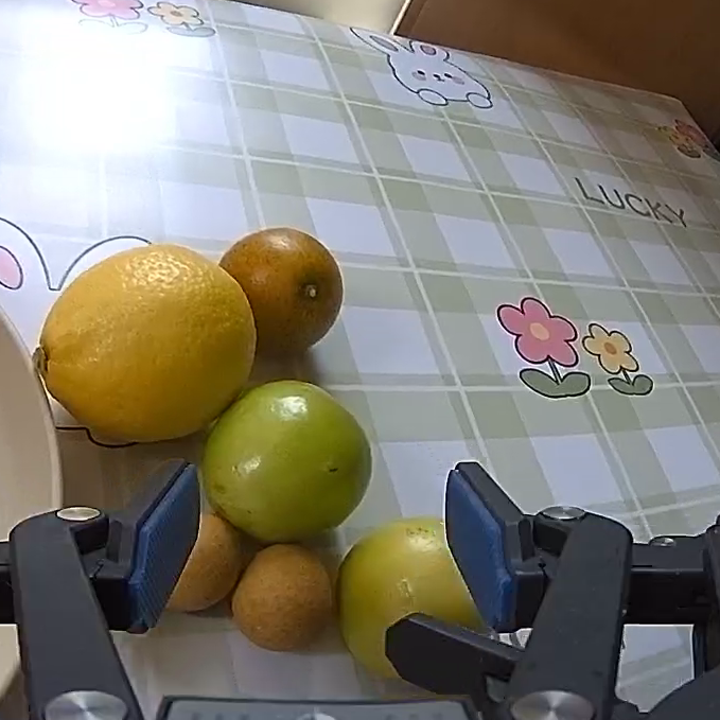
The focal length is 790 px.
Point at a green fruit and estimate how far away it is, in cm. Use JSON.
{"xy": [287, 460], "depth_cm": 20.2}
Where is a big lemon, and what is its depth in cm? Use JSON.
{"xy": [150, 343], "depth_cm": 20.1}
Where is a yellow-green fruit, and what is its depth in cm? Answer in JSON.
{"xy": [402, 593], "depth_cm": 18.9}
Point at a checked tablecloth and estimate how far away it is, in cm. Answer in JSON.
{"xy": [440, 210], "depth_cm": 37.3}
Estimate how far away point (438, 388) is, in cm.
29.3
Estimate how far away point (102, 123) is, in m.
0.327
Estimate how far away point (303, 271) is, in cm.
25.1
